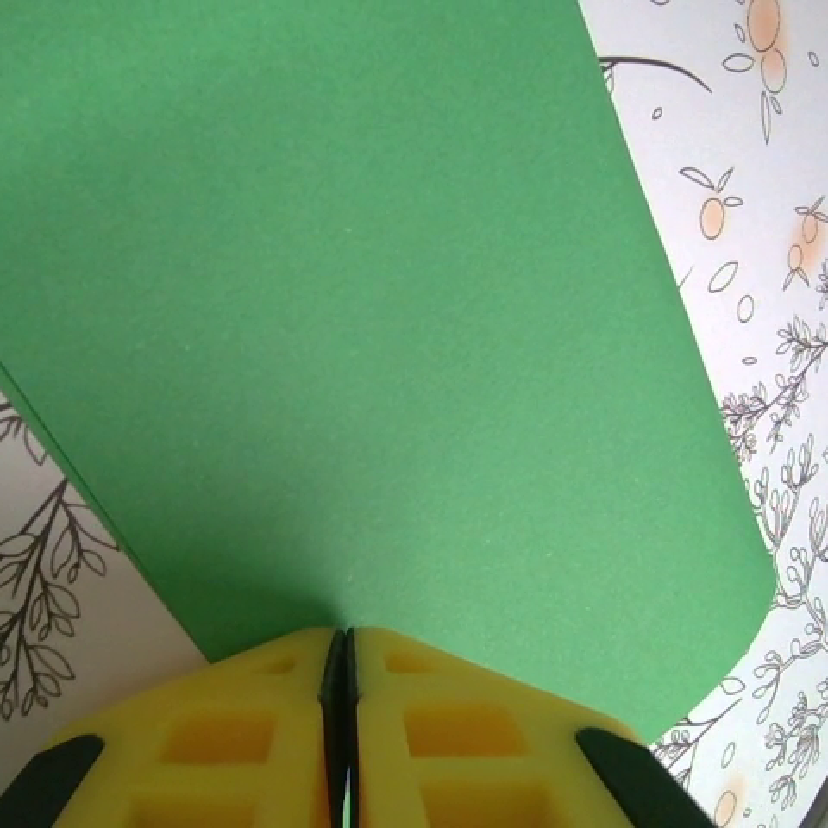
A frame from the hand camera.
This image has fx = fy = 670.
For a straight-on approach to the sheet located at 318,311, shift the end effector 0.1 inches left and 1.8 inches up.
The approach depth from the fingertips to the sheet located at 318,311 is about 0.5 inches.
